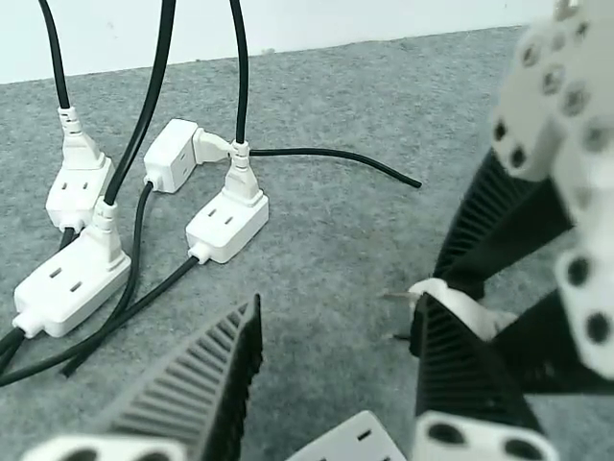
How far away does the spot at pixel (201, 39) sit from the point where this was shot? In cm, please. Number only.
33.2
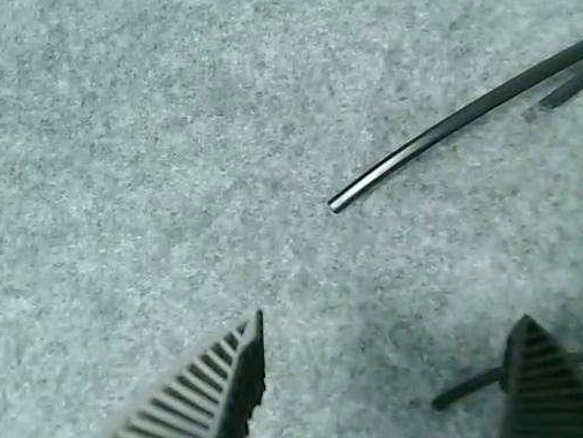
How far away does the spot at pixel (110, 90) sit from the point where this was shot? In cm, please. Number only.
17.9
